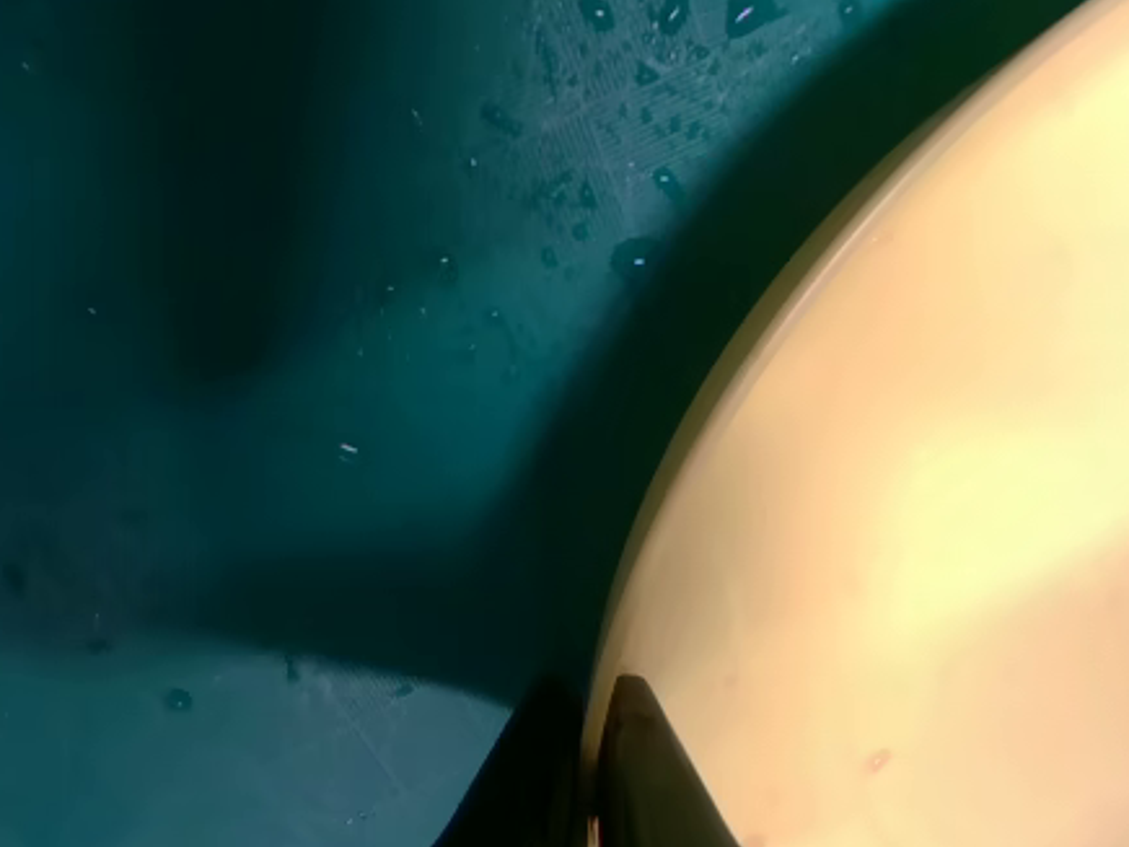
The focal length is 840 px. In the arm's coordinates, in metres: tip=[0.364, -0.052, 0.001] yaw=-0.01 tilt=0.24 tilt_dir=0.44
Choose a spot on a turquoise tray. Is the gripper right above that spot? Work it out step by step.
Turquoise tray: pixel (635, 55)
Going straight down, the gripper lands at: (572, 696)
Gap right in the image ≈ 0.005 m
Gap up in the image ≈ 0.069 m
Image right, in the arm's axes = (cos(yaw), sin(yaw)) = (cos(-0.01), sin(-0.01)) = (1.000, -0.010)
Image up, in the arm's axes = (-sin(yaw), cos(yaw)) = (0.010, 1.000)
Move = gap right × image right + gap up × image up = 0.005 × (1.000, -0.010) + 0.069 × (0.010, 1.000) = (0.006, 0.069) m
Target = tip + move = (0.364, -0.052) + (0.006, 0.069) = (0.370, 0.017) m
Distance to move = √(0.006² + 0.069²) = 0.069 m
Lined up (within 0.02 m)? 0.069 ≥ 0.02, so no
